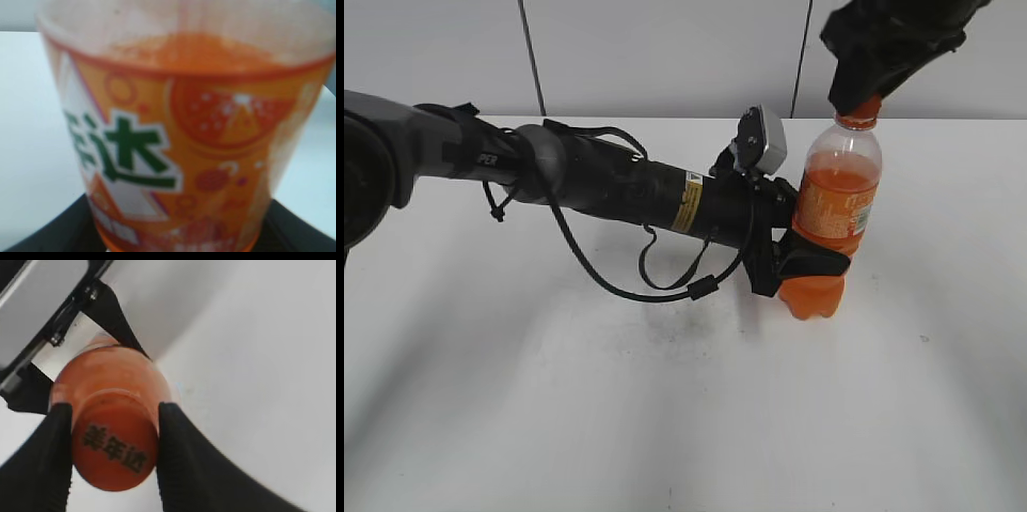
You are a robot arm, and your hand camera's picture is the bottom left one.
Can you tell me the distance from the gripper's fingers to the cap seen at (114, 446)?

0.9 centimeters

